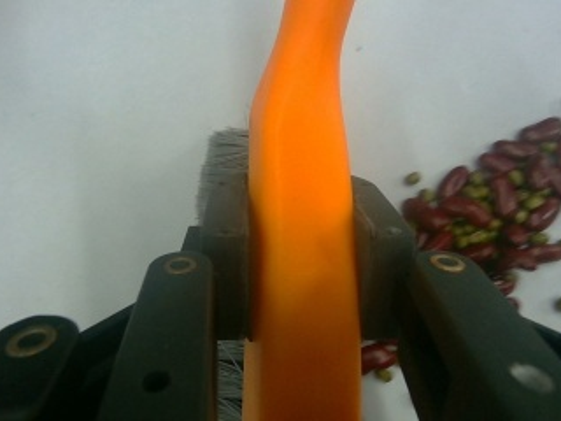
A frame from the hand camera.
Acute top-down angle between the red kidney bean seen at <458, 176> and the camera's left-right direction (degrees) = 44 deg
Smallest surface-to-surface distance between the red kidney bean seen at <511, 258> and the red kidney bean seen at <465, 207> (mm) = 10 mm
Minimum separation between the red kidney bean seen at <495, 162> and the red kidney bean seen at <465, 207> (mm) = 15 mm
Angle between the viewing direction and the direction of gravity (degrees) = 16 deg
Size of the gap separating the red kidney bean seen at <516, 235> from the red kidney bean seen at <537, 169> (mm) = 16 mm
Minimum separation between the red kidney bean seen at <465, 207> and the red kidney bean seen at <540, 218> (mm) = 12 mm
